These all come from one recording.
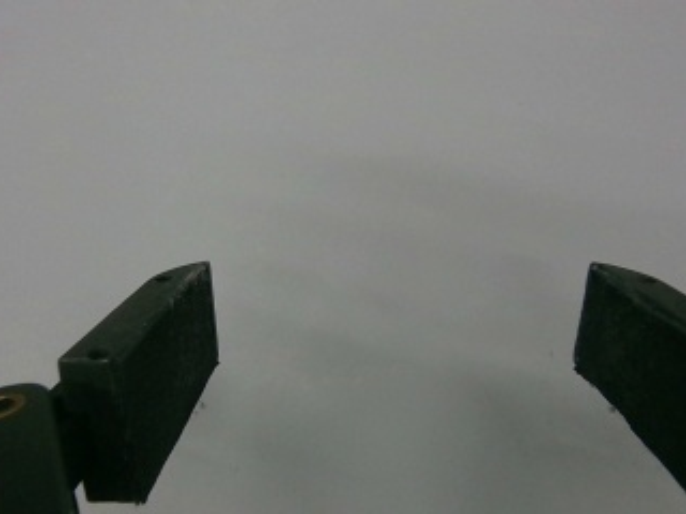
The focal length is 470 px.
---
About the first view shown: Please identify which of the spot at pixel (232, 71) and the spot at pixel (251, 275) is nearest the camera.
spot at pixel (251, 275)
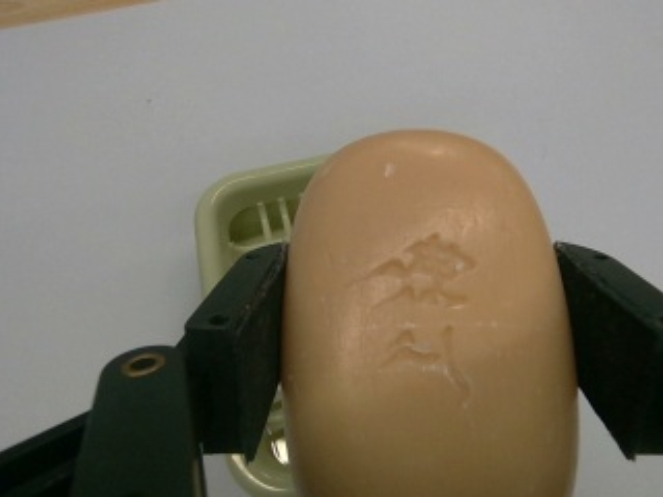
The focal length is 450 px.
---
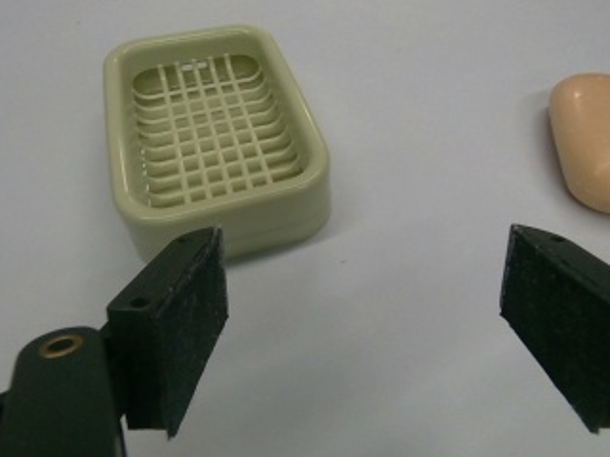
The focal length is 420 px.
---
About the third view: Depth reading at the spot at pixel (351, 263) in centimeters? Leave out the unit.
17.3
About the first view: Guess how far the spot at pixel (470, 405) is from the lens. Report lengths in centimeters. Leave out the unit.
11.9
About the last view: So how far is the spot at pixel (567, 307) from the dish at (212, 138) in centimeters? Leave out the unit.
15.9
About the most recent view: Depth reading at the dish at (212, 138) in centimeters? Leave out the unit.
19.3
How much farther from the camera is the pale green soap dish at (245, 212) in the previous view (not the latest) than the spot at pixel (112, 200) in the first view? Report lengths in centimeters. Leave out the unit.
3.3
